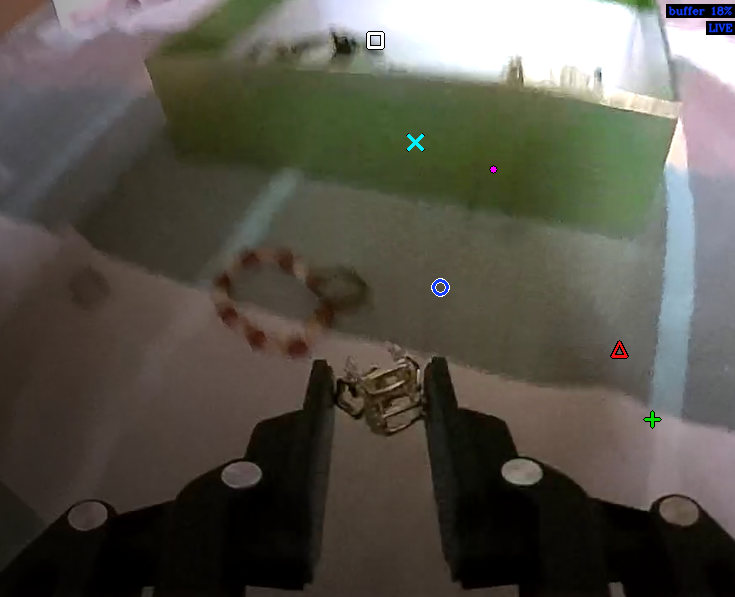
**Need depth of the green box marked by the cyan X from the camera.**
Looks like 9.1 in.

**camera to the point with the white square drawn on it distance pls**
Depth: 14.4 in.

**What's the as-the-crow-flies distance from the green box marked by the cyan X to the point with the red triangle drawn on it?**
The distance is about 5.1 in.

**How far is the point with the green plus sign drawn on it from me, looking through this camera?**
6.7 in.

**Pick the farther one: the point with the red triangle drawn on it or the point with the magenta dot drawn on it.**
That would be the point with the magenta dot drawn on it.

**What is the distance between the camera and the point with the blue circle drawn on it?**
8.7 in or so.

